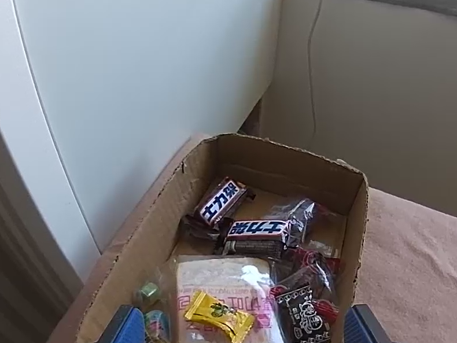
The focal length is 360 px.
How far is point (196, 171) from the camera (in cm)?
35.6
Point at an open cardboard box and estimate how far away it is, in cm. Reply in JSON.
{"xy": [358, 231], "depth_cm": 29.8}
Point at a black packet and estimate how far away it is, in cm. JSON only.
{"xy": [305, 316], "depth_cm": 25.4}
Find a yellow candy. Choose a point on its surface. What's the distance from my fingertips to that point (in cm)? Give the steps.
Where the fingertips would meet: at (243, 308), depth: about 13.1 cm
Yellow candy: at (219, 316), depth: about 24.0 cm
Forward = object depth - fingertip depth = 24.0 - 13.1 = 10.9 cm
Right of the fingertips: about -1.7 cm
Down from the fingertips: about 3.5 cm
Total distance = sqrt(forward^2 + right^2 + down^2) = sqrt(10.9^2 + (-1.7)^2 + 3.5^2) = 11.6 cm
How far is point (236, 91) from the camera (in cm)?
58.2
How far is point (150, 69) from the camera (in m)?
0.319
